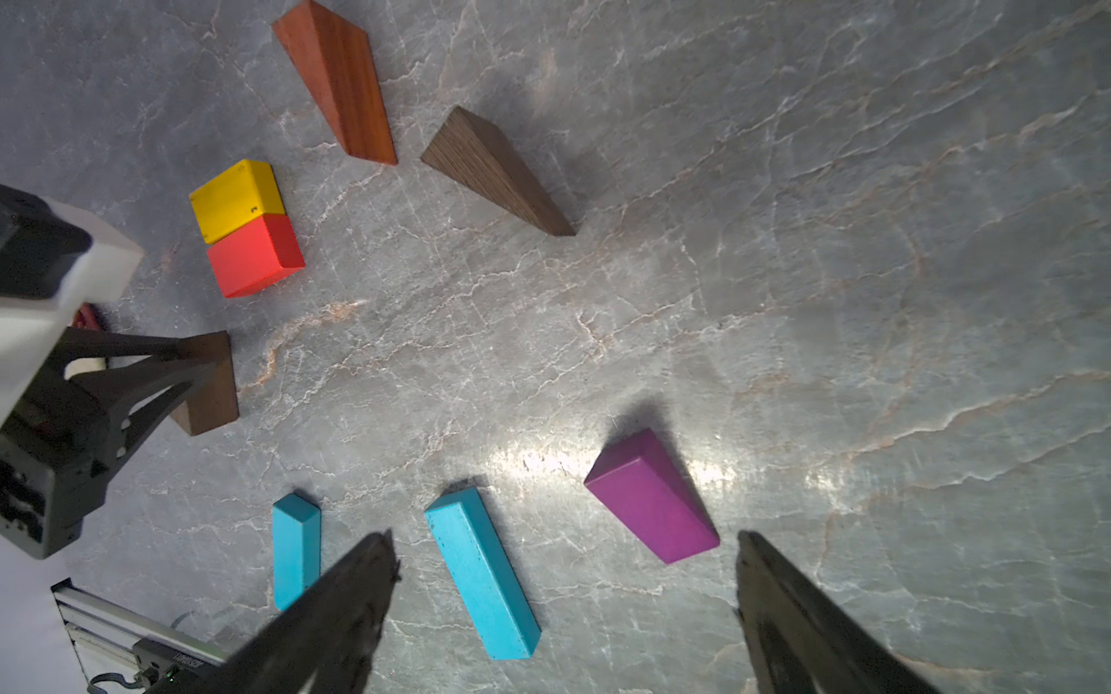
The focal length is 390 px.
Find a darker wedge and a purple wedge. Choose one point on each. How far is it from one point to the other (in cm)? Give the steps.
Darker wedge: at (499, 174), depth ≈ 14.8 cm
Purple wedge: at (652, 498), depth ≈ 16.3 cm
Offset in the image plane ≈ 13.6 cm
Depth offset = 16.3 - 14.8 = 1.5 cm
Straight-line distance = √(offset in the image plane² + depth offset²) = √(13.6² + 1.5²) = 13.7 cm
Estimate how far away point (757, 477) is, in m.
0.166
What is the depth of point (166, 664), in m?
0.401
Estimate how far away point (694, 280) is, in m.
0.159
